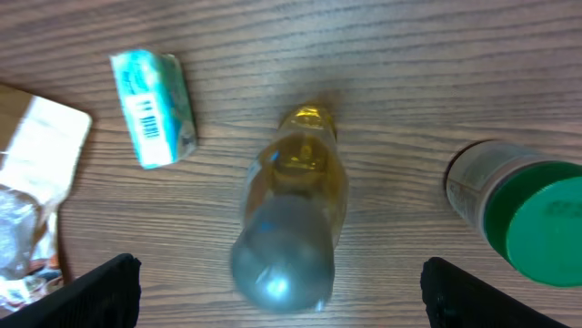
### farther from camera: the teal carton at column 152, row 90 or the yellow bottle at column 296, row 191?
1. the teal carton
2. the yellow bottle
1

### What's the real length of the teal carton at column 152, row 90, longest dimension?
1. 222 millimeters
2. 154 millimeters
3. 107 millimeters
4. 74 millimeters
4

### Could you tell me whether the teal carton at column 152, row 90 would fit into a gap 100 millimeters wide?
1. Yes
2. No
1

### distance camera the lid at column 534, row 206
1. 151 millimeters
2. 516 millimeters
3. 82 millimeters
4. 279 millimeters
1

